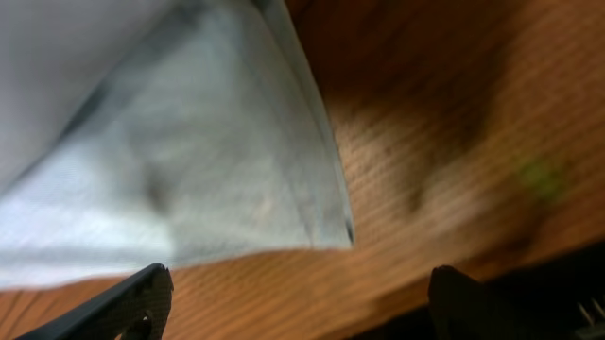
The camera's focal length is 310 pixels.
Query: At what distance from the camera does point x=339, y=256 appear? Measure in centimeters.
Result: Roughly 12.3 centimeters from the viewpoint.
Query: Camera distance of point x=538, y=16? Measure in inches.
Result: Estimated at 2.8 inches.
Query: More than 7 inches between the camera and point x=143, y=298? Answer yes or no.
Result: No
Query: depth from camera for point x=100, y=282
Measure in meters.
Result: 0.139 meters from the camera.
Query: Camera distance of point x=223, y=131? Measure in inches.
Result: Around 3.6 inches.
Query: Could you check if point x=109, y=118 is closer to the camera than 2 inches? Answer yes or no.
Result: No
